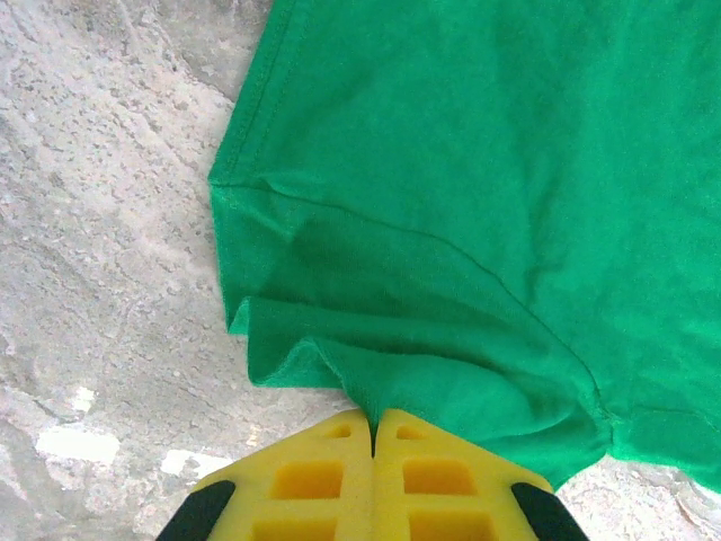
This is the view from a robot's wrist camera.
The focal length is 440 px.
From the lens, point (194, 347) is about 14.6 cm away.
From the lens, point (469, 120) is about 17.3 cm away.
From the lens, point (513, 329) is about 18.4 cm away.
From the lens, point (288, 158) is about 15.1 cm away.
